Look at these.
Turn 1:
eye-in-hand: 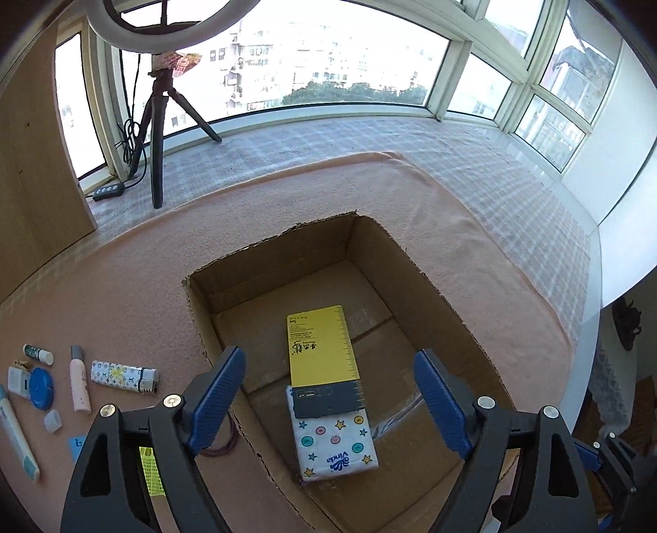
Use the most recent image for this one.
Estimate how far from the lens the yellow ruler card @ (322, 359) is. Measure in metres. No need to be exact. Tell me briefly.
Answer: 0.19 meters, roughly.
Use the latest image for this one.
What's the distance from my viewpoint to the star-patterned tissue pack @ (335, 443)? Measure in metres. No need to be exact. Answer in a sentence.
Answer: It's about 0.15 meters away.
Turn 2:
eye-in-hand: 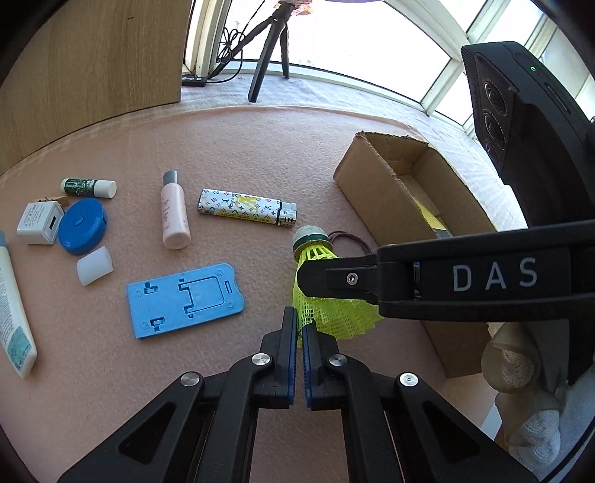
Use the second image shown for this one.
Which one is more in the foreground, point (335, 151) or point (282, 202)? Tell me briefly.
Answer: point (282, 202)
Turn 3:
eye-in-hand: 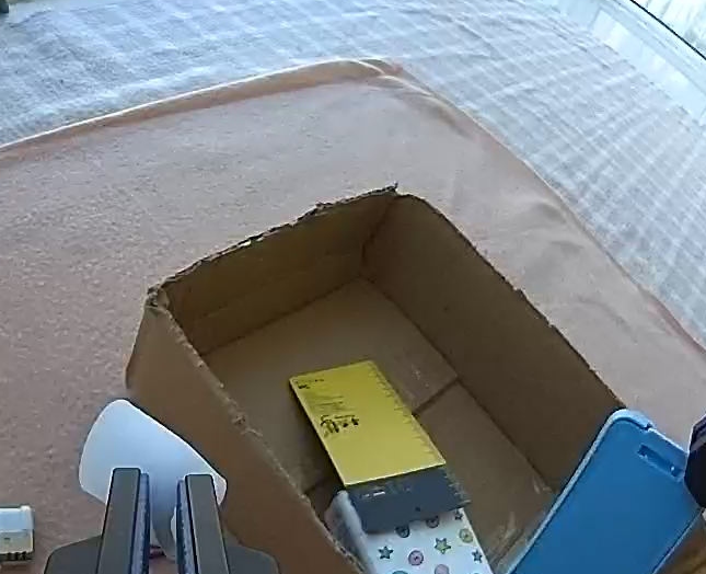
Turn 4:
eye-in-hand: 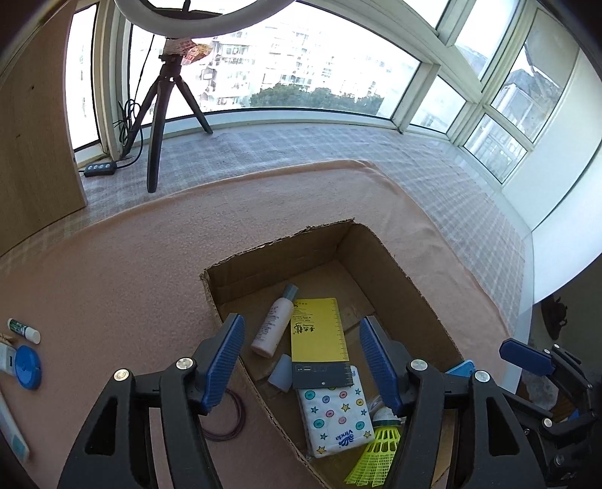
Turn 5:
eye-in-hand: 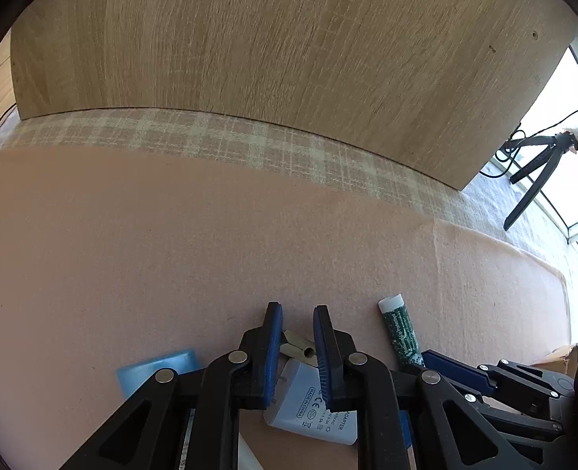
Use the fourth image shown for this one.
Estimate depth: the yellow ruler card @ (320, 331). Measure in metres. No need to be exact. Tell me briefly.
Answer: About 0.20 meters from the camera.
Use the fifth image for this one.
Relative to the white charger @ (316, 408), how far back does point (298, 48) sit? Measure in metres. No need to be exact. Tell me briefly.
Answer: About 0.04 meters further away.
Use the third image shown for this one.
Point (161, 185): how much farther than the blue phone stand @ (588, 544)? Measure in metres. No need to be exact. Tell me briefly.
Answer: 0.21 meters behind.
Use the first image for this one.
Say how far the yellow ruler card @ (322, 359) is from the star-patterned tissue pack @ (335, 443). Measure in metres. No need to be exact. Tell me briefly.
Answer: About 0.07 meters apart.
